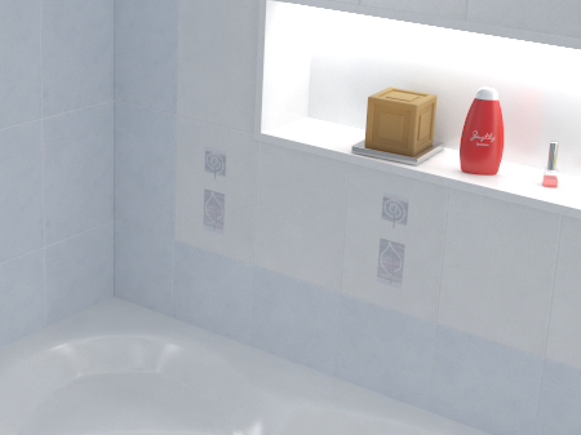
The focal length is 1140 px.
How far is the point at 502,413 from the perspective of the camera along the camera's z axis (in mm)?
2521

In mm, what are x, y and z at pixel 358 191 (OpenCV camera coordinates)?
(153, -59, 2585)

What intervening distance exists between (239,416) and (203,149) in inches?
25.6

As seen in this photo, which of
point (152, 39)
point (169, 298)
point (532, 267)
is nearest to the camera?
point (532, 267)

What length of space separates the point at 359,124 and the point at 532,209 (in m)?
0.57

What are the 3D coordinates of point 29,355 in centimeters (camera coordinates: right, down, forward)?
(-64, 34, 280)

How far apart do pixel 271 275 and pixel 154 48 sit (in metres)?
0.63

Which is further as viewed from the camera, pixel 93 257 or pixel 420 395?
pixel 93 257

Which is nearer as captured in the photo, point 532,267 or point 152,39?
point 532,267

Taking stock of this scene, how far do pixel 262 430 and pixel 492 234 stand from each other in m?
0.70

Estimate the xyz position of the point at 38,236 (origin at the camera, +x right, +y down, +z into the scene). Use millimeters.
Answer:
(-626, 47, 2835)

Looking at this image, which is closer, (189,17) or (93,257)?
(189,17)

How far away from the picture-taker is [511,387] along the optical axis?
249 cm

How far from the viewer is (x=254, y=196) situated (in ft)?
9.06

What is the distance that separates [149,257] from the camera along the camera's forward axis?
302 centimetres

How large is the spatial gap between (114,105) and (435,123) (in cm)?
85

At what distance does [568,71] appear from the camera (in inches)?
95.7

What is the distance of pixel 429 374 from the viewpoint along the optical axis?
2.60 m

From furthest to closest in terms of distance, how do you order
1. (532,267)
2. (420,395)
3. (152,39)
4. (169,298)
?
(169,298), (152,39), (420,395), (532,267)

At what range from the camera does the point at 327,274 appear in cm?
270

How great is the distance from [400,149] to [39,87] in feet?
2.88

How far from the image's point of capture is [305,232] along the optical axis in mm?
2701

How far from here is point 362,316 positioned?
2.67m
